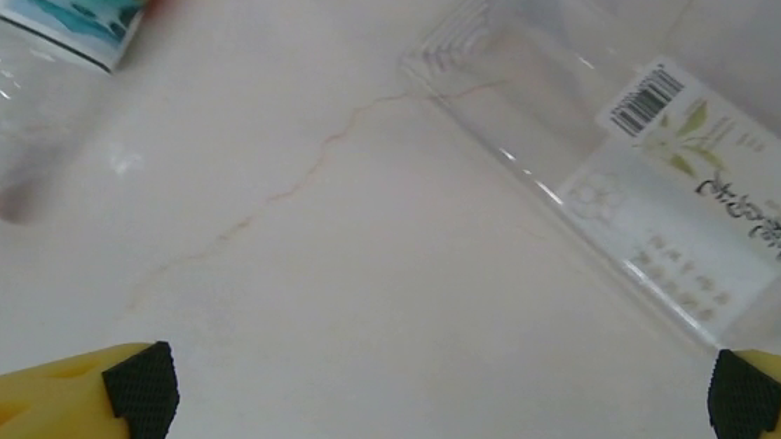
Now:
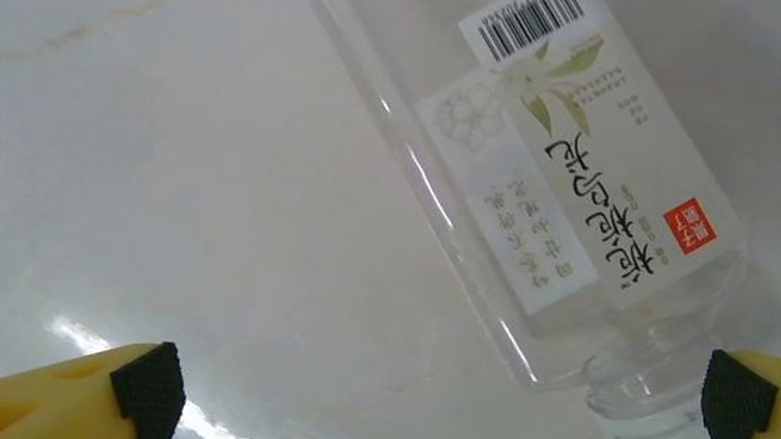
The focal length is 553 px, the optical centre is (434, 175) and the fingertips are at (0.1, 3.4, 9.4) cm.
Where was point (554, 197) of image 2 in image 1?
[717, 224]
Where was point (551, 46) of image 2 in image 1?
[670, 116]
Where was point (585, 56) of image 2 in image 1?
[698, 116]
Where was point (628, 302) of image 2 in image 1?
out of view
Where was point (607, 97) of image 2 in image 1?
[726, 139]
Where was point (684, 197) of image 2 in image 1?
out of view
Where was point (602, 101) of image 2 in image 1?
[724, 144]
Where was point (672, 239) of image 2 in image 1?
out of view
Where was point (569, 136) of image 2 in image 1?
[711, 176]
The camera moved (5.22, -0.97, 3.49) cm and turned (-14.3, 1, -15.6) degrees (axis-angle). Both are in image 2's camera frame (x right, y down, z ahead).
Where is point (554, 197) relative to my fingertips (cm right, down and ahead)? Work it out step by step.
Same point in image 1: (717, 224)
Lens distortion: small
Without the rotation = (717, 224) rotated by (14.3, -1, 15.6) degrees = (698, 159)
Disparity in x = 698 - 554 = 144 px
Pixels from centre = 698 - 434 = 264 px
Depth = (focal length * move right - pixels from centre * move ahead) / disparity = (553 * 5.22 - 264 * 3.49) / 144 = (2886.66 - 921.36) / 144 = 1965.3 / 144 = 13.6 cm
Right of the camera = (x - centre x) * depth / focal length = (554 - 434) * 13.6 / 553 = 3.0 cm
Down from the camera = (y - centre y) * depth / focal length = (197 - 175) * 13.6 / 553 = 0.5 cm
Offset = (right, down, depth) - fingertips = (3.0, 0.5, 13.6) - (0.1, 3.4, 9.4) = (2.9, -2.9, 4.2) cm
Would closing now pinch that exact spot? no
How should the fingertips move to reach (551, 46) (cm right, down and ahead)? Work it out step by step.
Same point in image 1: (670, 116)
Lens distortion: small
Without the rotation = (670, 116) rotated by (14.3, -1, 15.6) degrees = (695, 41)
Disparity in x = 695 - 551 = 144 px
Pixels from centre = 695 - 434 = 261 px
Depth = (focal length * move right - pixels from centre * move ahead) / disparity = (553 * 5.22 - 261 * 3.49) / 144 = (2886.66 - 910.89) / 144 = 1975.77 / 144 = 13.7 cm
Right of the camera = (x - centre x) * depth / focal length = (551 - 434) * 13.7 / 553 = 2.9 cm
Down from the camera = (y - centre y) * depth / focal length = (46 - 175) * 13.7 / 553 = -3.2 cm
Offset = (right, down, depth) - fingertips = (2.9, -3.2, 13.7) - (0.1, 3.4, 9.4) = (2.8, -6.6, 4.3) cm
Would closing now pinch that exact spot? no
